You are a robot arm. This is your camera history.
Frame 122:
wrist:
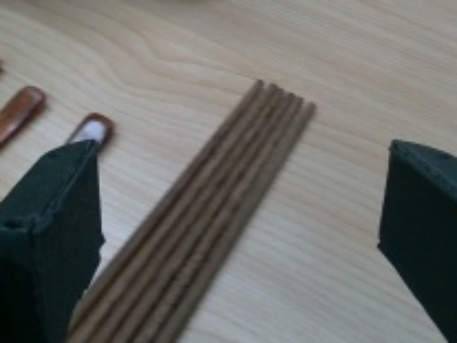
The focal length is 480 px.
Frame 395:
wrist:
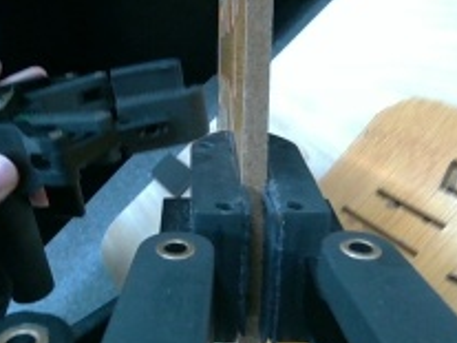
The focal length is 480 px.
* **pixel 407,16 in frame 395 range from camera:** 29.2 centimeters
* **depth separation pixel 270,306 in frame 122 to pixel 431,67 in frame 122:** 7.4 centimeters
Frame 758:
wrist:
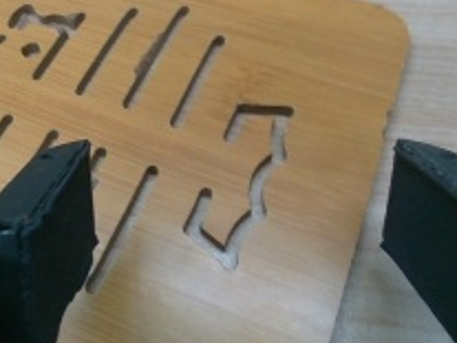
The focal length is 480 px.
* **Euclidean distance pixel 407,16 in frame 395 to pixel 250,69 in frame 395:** 25.1 centimeters
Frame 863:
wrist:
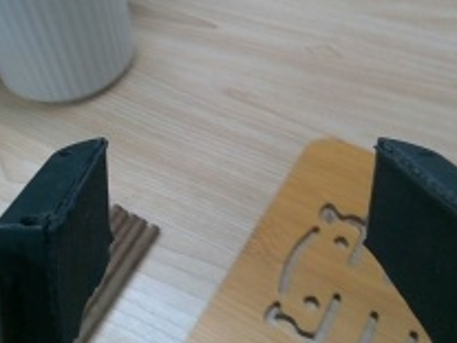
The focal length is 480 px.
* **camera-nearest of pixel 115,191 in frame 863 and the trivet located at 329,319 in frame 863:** The trivet located at 329,319 in frame 863
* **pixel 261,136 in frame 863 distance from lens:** 25.5 centimeters
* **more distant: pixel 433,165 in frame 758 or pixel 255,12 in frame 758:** Pixel 255,12 in frame 758
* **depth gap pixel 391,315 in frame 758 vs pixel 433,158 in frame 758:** 2.4 centimeters
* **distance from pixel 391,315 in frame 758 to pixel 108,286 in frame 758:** 6.4 centimeters
